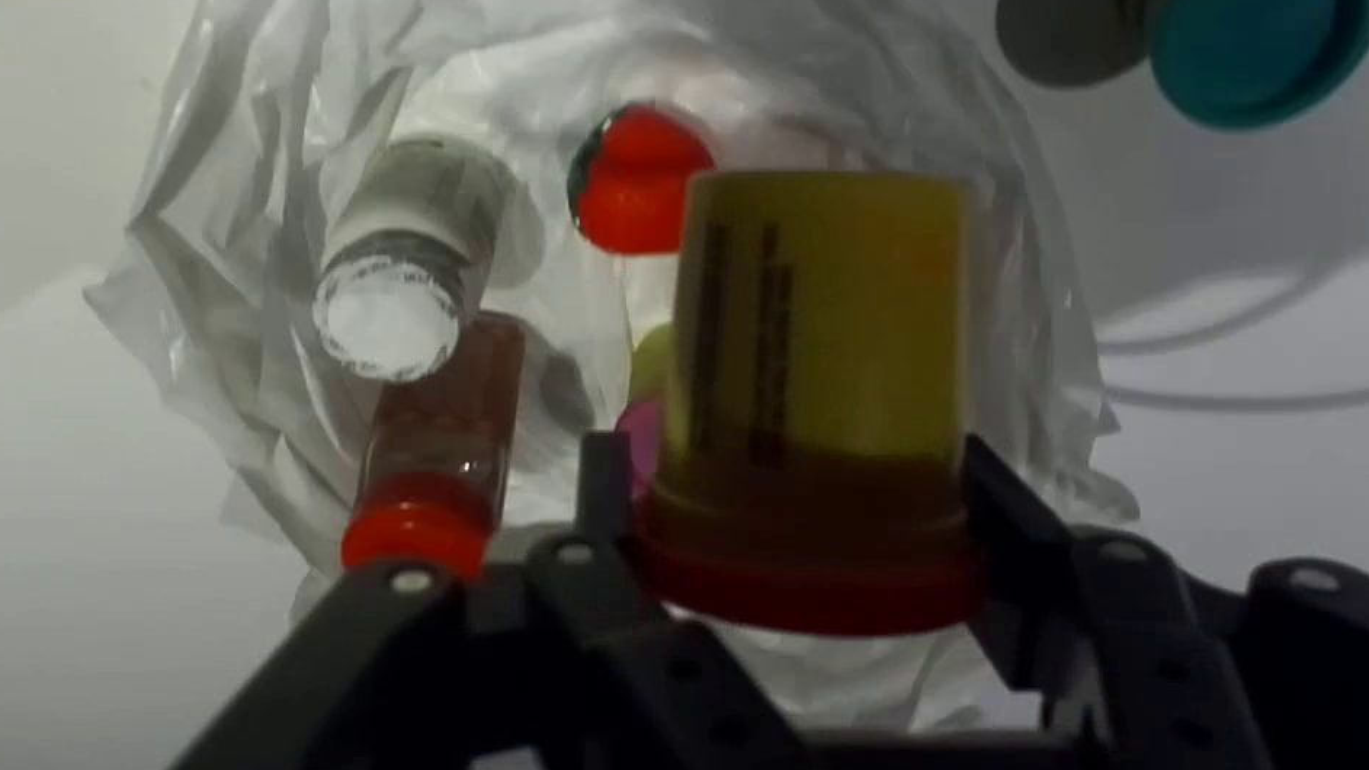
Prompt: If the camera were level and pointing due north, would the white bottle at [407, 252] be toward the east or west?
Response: West.

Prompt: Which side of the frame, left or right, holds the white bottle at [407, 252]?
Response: Left.

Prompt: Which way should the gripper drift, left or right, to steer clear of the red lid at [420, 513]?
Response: Right.

